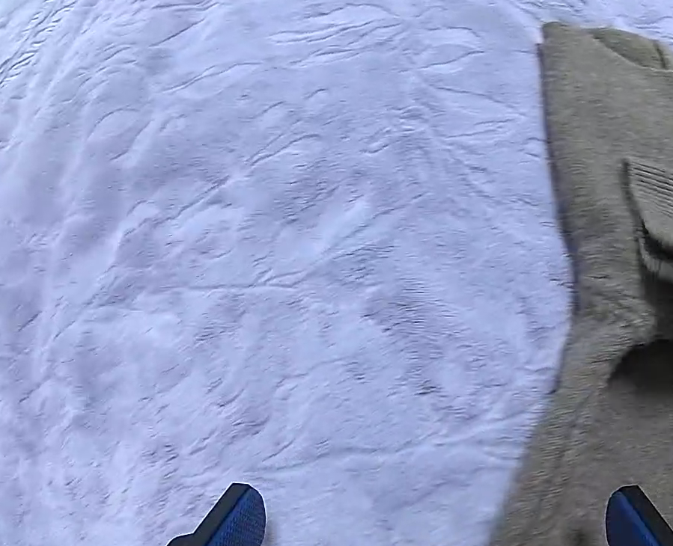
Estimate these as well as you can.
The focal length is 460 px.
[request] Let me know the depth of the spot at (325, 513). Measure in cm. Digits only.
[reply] 12.3
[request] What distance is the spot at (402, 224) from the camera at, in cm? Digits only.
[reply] 16.3
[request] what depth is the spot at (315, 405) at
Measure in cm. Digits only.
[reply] 13.9
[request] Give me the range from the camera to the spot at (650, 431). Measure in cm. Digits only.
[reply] 11.1
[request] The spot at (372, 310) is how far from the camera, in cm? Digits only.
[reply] 15.0
